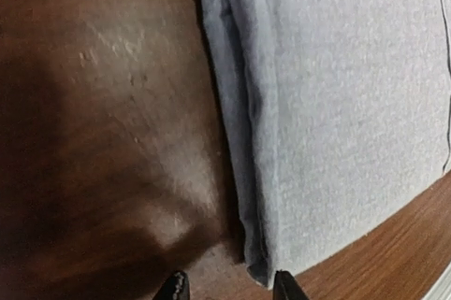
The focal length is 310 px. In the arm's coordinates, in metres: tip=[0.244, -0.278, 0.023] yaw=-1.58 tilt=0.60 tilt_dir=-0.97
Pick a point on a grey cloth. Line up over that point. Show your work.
Grey cloth: at (347, 17)
Where the gripper would land: (207, 261)
Gap right in the picture ≈ 0.056 m
Gap up in the picture ≈ 0.093 m
Picture right, in the arm's axes = (cos(yaw), sin(yaw)) = (cos(-1.58), sin(-1.58)) = (-0.009, -1.000)
Picture up, in the arm's axes = (-sin(yaw), cos(yaw)) = (1.000, -0.009)
Move = gap right × picture right + gap up × picture up = 0.056 × (-0.009, -1.000) + 0.093 × (1.000, -0.009) = (0.092, -0.057) m
New position = tip + move = (0.244, -0.278) + (0.092, -0.057) = (0.336, -0.335) m
Length of the move = √(0.092² + (-0.057)²) = 0.108 m
Lined up already (within 0.02 m)? 0.108 ≥ 0.02, so no
